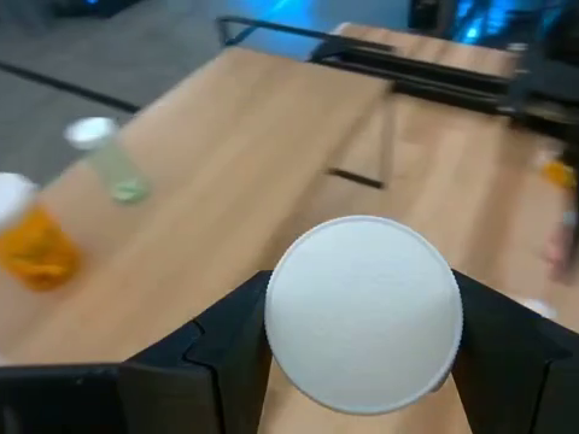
> Camera distance of the spot at (111, 74) (centimeters)?
Approximately 241.6 cm.
> Not the pixel distance, the real one: how far is the spot at (77, 333) from the white cap at (363, 310) (centimeters)?
Estimated: 21.3 cm.
> Which one is farther, camera-wise: the white cap at (363, 310) or the spot at (97, 140)?
Probably the spot at (97, 140).
